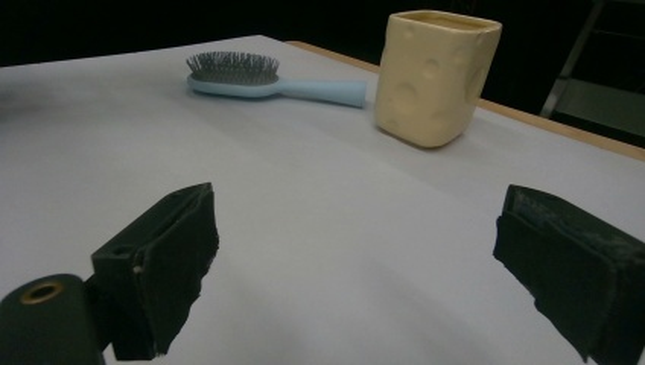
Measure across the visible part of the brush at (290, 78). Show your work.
Actual size: about 20.9 cm
Endpoints: (193, 70), (365, 85)
Size in pixels = sqrt((365 - 193)^2 + (85 - 70)^2) = 173 px
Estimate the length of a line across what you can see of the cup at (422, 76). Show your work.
Actual size: about 9.6 cm
Endpoints: (380, 69), (481, 88)
Size in pixels = sqrt((481 - 380)^2 + (88 - 69)^2) = 103 px
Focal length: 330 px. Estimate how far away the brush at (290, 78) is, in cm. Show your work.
Distance from the camera = focal length * actual size / size in pixels = 330 * 20.9 / 173 = 39.9 cm
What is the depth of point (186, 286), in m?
0.074
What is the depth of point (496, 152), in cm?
33.2
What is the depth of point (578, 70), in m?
1.423
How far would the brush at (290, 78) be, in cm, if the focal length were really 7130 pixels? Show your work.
Distance from the camera = focal length * actual size / size in pixels = 7130 * 20.9 / 173 = 861.4 cm
